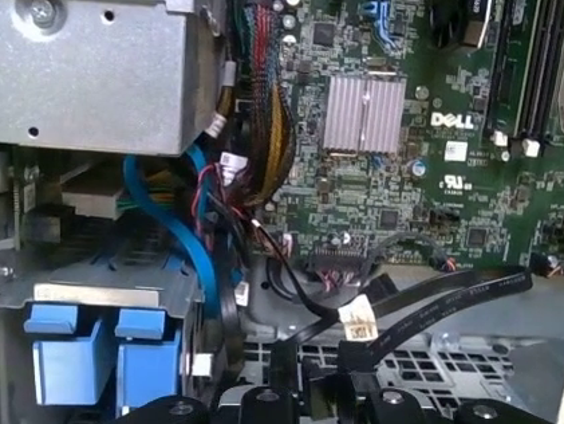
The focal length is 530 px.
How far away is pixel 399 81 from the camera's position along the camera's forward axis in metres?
0.303

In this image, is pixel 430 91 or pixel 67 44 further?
pixel 430 91

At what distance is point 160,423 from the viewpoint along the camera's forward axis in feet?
0.342

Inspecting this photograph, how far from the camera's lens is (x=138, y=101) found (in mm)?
161

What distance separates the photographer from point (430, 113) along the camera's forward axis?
1.019 ft

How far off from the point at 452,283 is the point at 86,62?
0.511 ft

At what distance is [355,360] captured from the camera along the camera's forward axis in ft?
0.472

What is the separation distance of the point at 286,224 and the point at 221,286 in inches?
3.91

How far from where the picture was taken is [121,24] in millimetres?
155

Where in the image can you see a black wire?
(450, 291)

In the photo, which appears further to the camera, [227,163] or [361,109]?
[361,109]

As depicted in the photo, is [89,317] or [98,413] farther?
[98,413]

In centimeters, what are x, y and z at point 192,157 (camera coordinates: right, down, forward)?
(-3.8, -2.3, 22.2)

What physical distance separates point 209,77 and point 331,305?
0.559 ft

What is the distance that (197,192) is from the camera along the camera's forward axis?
0.219 m

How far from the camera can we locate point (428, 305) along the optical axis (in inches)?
7.73

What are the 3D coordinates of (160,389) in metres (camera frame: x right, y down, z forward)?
(-0.045, 0.066, 0.197)

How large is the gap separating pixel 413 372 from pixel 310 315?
0.073 meters
